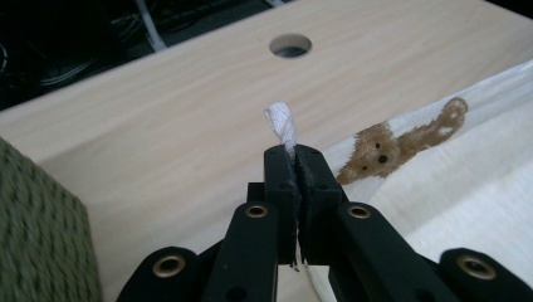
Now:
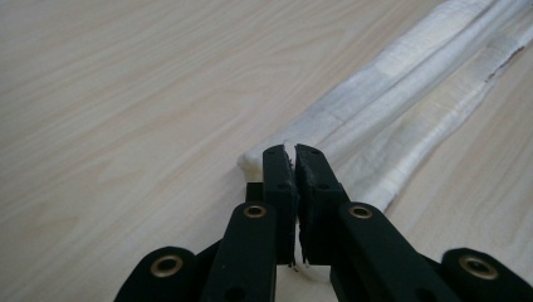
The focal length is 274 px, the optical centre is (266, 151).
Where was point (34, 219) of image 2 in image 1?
out of view
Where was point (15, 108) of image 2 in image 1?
hidden
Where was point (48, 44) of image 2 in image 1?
[204, 176]
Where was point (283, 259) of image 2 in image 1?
on the gripper
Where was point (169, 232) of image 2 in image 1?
out of view
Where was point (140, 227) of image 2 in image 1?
out of view
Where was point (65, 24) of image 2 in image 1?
[219, 147]
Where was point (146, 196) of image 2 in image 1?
out of view
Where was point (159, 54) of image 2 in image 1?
hidden
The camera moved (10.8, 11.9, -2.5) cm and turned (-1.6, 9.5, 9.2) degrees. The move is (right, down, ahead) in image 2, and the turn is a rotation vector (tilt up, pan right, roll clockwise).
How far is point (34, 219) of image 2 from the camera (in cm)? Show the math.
Same point in image 1: out of view, so can't triangulate
Depth ≈ 15.1 cm
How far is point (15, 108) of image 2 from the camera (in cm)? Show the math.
Same point in image 1: hidden, so can't triangulate
Depth ≈ 19.7 cm
